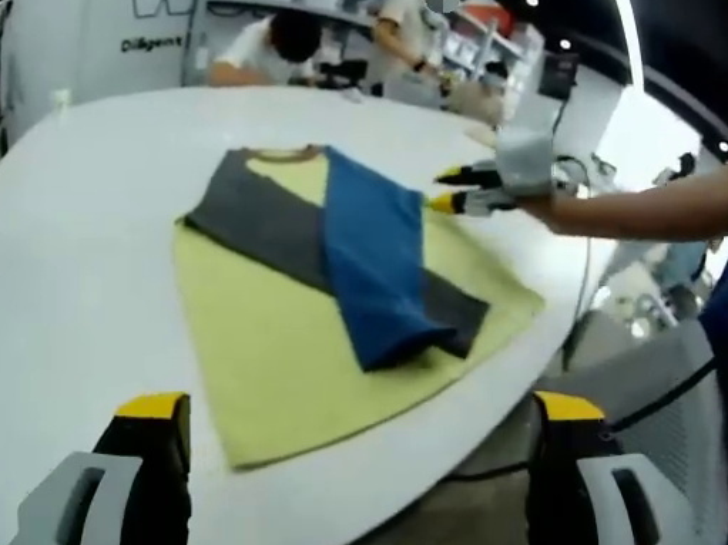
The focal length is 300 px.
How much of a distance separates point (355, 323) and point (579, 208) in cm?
30.1

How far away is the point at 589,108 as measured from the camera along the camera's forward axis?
321.2 cm

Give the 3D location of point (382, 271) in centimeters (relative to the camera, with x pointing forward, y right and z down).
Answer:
(30.0, 1.8, -0.1)

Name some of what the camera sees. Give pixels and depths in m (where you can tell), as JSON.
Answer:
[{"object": "yellow template", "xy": [277, 366], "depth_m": 0.199}, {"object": "counter", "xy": [49, 266]}, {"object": "garment", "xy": [362, 259], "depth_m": 0.304}]

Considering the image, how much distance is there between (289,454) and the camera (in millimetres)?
156

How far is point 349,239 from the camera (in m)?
0.328

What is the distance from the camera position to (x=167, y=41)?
150.1 centimetres

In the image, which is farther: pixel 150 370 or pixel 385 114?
pixel 385 114

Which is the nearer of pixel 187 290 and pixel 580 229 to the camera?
pixel 187 290

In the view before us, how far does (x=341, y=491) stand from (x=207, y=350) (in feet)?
0.430

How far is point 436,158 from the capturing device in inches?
27.29

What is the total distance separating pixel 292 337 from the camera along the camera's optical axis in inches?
8.70

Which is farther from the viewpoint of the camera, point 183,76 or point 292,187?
point 183,76

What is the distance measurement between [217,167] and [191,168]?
4.2 centimetres

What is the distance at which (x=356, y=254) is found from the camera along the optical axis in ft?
1.020

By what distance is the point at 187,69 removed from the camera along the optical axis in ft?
5.012

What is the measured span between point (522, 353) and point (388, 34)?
61.77 inches

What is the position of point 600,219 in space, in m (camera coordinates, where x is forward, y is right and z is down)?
(0.280, 0.286, -0.062)
